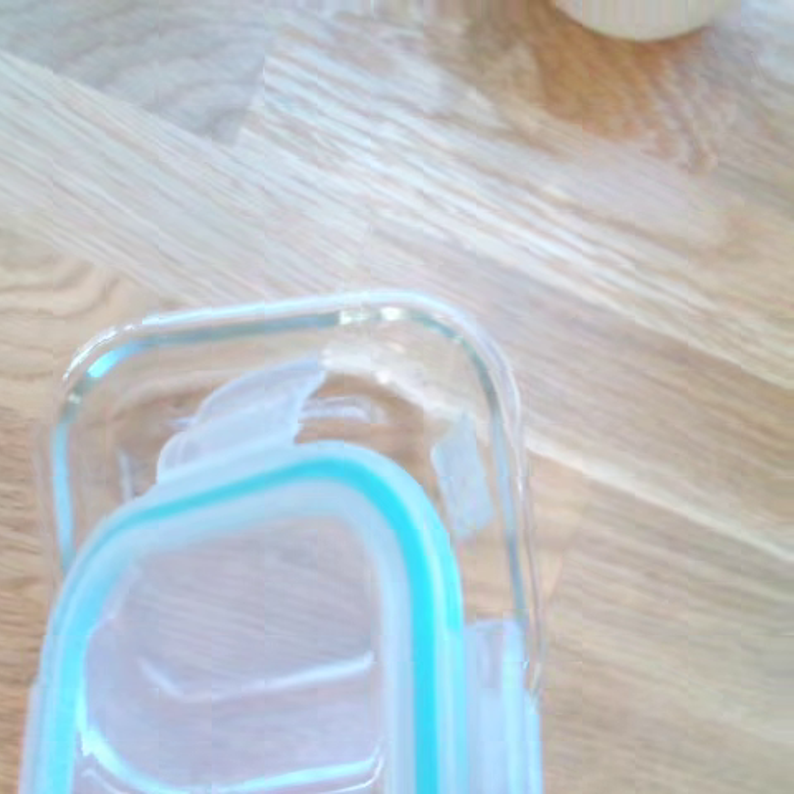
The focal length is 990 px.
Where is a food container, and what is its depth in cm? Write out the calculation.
Pixel: (295, 611)
Edges: (48, 543), (530, 543)
Span in the image = 530 − 48 = 482 px
Real span ≈ 15.2 cm
Distance = focal length × real span / span in the image = 990 × 15.2 / 482 = 31.2 cm
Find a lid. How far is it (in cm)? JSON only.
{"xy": [240, 645], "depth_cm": 30.9}
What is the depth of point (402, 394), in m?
0.316
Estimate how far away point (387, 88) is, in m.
0.320
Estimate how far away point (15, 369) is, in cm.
30.6
